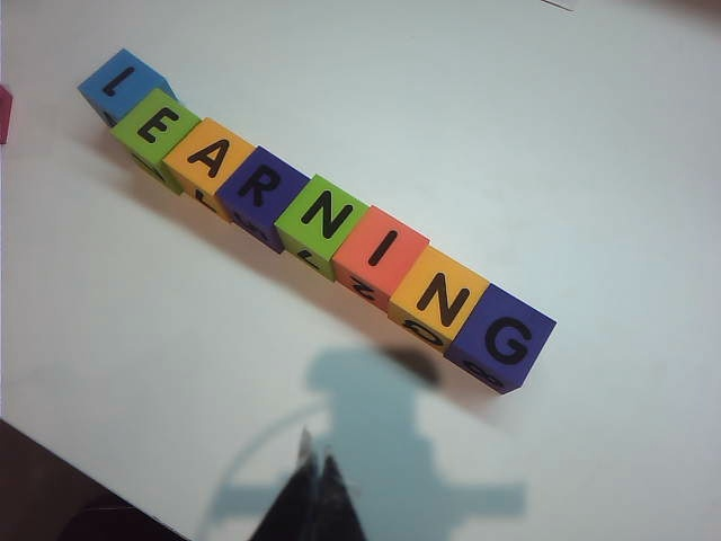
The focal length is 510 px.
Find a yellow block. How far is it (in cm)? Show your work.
Location: (439, 292)
Edge pixels: (413, 331), (457, 263)
Span in the image = √((457 - 413)² + (331 - 263)²) = 81 px
Actual span ≈ 5.9 cm
Depth = focal length · actual span / span in the image = 510 · 5.9 / 81 = 37.1 cm
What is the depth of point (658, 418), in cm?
36.7
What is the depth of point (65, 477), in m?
1.022
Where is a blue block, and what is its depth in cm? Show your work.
Location: (124, 79)
Edge pixels: (99, 114), (153, 69)
Span in the image = √((153 - 99)² + (114 - 69)²) = 70 px
Actual span ≈ 5.5 cm
Depth = focal length · actual span / span in the image = 510 · 5.5 / 70 = 40.1 cm
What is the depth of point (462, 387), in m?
0.377
